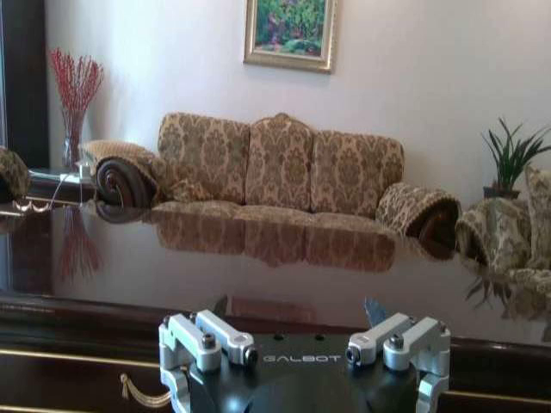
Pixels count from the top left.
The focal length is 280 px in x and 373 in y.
**Question:** How far is pixel column 494, row 313 from me, looking through this camera in centimetres?
**Answer:** 68 cm

**Question:** I'd like to know how much farther pixel column 189, row 175 is than pixel column 146, row 342 from where the camera is. Use centimetres.
**Answer:** 152 cm

**Question:** how far away is pixel column 466, row 74 from the camera in this shot
Use centimetres.
**Answer:** 255 cm

**Question:** Estimate the distance between the camera and pixel column 432, row 20. Use centimetres.
**Answer:** 251 cm

**Question:** Along the viewing direction, how far away is pixel column 372, row 194 in centimetres?
**Answer:** 229 cm

**Question:** So how far away from us is pixel column 526, row 342 in this picture in centimetres?
**Answer:** 57 cm

**Question:** I'm wondering how far pixel column 146, row 342 is from pixel column 372, row 194. Use centimetres.
**Answer:** 203 cm

